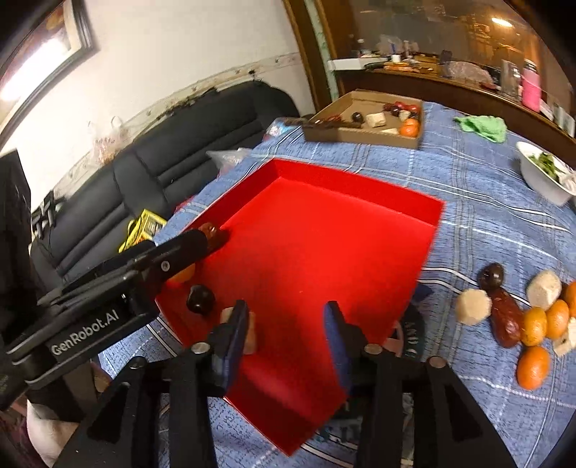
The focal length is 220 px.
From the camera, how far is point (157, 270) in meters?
0.093

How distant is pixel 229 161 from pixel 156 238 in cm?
63.8

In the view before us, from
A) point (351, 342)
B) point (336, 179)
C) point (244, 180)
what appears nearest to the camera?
point (351, 342)

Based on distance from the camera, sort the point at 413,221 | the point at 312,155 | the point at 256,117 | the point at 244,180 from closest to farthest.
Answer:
the point at 413,221 → the point at 244,180 → the point at 312,155 → the point at 256,117

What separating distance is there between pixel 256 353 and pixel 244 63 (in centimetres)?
151.6

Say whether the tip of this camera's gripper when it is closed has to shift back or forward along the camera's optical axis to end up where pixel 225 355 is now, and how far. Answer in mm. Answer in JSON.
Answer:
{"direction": "back", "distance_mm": 56}

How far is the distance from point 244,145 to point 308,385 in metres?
1.108

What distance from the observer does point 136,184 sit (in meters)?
0.841

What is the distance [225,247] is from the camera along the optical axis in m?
0.248

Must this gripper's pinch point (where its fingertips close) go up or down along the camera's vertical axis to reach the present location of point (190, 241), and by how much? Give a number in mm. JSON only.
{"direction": "up", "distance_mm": 40}

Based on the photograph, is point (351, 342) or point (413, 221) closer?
point (351, 342)

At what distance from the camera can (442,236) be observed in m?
0.182

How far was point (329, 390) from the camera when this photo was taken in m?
0.127

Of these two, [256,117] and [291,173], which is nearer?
[291,173]

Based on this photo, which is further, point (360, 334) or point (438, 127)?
point (438, 127)

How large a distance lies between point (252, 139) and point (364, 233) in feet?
3.379

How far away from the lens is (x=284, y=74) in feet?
3.828

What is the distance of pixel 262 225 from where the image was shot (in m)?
0.257

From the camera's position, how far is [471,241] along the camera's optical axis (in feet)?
0.543

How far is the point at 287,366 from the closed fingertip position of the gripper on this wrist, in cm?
5.3

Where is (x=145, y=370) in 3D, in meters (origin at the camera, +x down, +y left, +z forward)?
(0.043, 0.050, 0.058)

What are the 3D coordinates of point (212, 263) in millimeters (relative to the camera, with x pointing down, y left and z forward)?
(17, 81, 237)

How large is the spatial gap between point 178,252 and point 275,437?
12.1cm

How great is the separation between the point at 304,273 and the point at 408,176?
202 millimetres

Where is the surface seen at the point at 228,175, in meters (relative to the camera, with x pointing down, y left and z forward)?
(-0.127, 0.098, 0.361)

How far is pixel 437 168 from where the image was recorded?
249 mm

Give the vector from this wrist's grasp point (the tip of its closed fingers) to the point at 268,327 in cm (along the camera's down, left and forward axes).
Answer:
(2.8, 1.4, 4.2)
